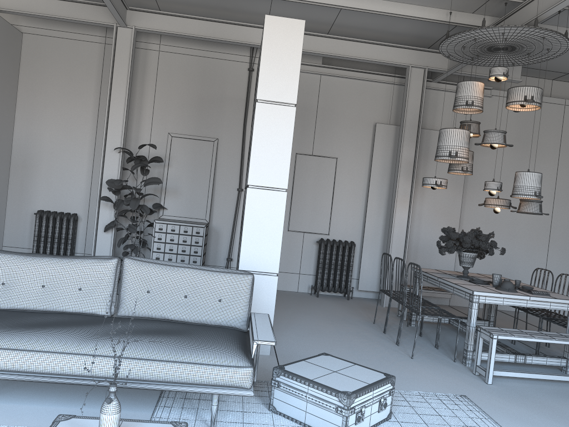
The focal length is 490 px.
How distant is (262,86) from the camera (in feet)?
15.4

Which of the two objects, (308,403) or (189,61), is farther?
(189,61)

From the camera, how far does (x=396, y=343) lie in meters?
5.68

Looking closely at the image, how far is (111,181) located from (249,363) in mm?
4828

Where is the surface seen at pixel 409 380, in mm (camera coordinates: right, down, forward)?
(1133, 1516, 4475)

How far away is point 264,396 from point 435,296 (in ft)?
18.1

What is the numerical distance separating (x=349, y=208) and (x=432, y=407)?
16.1ft

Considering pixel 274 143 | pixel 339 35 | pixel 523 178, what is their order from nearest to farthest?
pixel 274 143 → pixel 523 178 → pixel 339 35

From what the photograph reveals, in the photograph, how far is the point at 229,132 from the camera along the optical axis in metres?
8.27

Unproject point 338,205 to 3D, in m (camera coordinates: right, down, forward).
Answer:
(0.92, -0.13, 8.47)

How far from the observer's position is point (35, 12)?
7.32 metres

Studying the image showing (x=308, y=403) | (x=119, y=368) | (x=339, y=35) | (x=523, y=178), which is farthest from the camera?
(x=339, y=35)

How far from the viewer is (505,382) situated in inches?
185

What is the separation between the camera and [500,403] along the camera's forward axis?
413cm

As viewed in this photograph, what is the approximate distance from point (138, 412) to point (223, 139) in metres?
5.61

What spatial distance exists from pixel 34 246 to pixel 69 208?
786mm

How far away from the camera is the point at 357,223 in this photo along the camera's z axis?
852 cm

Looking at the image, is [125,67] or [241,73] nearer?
[125,67]

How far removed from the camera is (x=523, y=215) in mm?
8796

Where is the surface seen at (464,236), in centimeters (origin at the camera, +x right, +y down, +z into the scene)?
(221, 28, 604)

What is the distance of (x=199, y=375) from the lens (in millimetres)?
3023

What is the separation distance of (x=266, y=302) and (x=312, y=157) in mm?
4121

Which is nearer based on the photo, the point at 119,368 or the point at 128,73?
the point at 119,368
